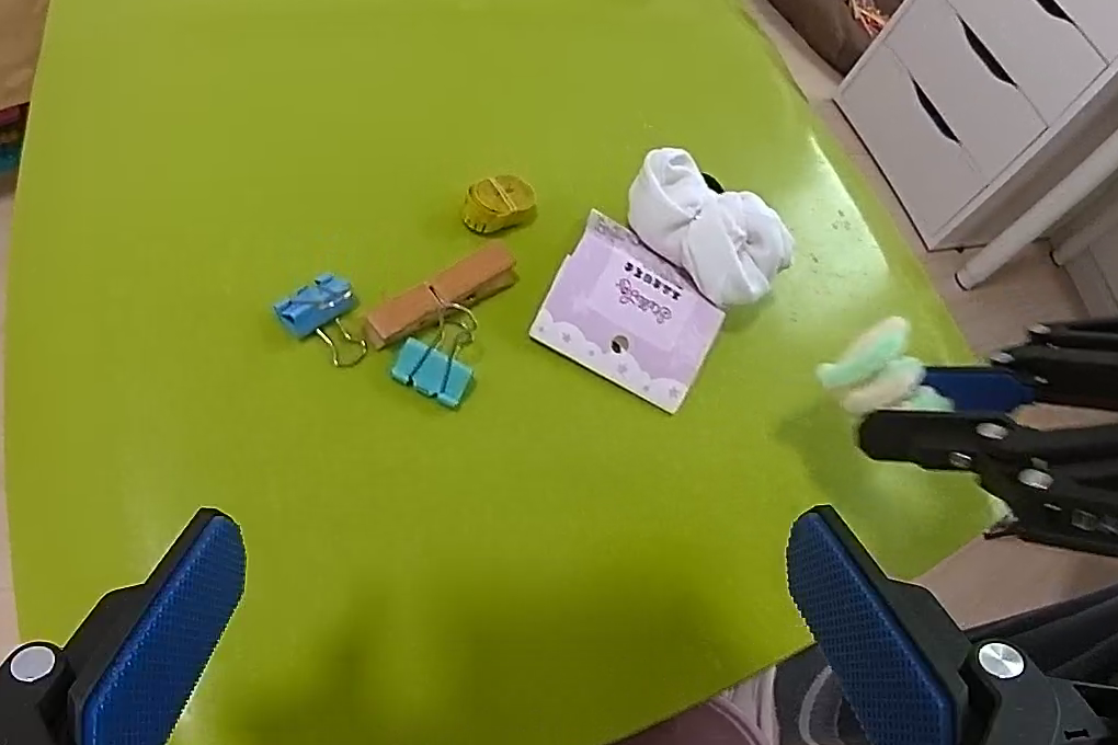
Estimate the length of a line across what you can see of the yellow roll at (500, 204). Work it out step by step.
Physical size ≈ 3.1 cm
Edges: (461, 211), (536, 198)
Apparent size = √((536 - 461)² + (211 - 198)²) = 76 px
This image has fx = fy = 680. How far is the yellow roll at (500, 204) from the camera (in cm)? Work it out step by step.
Depth = focal length · physical size / apparent size = 680 · 3.1 / 76 = 27.7 cm
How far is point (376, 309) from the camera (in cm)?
22.9
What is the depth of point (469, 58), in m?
0.322
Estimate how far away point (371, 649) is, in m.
0.186
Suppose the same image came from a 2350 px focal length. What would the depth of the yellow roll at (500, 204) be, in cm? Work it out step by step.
Depth = focal length · physical size / apparent size = 2350 · 3.1 / 76 = 95.9 cm
